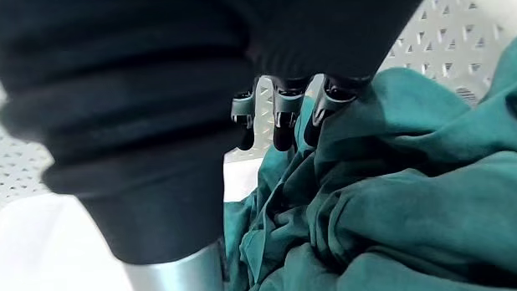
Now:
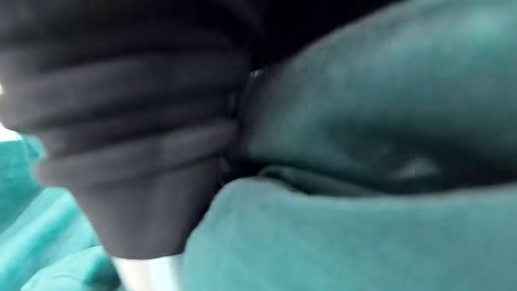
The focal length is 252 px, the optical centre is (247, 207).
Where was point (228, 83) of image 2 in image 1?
on the gripper
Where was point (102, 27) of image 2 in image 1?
on the gripper
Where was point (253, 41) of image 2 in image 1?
on the gripper
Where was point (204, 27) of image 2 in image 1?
on the gripper
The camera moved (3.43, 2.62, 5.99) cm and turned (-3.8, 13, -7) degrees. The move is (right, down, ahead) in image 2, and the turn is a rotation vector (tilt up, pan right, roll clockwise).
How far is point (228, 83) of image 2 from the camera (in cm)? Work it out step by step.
Match in image 1: it moves with the camera, so can't triangulate
Depth by eye ≈ 5.5 cm
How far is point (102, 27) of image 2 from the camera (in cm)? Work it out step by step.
Match in image 1: it moves with the camera, so can't triangulate
Depth by eye ≈ 3.0 cm
